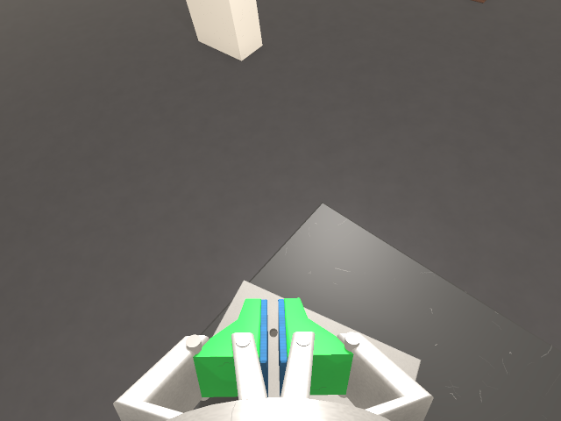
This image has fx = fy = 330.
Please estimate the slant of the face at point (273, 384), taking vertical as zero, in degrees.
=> About 90 degrees.
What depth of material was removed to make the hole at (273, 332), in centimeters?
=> About 0.6cm.
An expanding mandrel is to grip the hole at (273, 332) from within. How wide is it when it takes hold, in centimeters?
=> About 0.6cm.
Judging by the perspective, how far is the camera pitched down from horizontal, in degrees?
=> About 57 degrees.
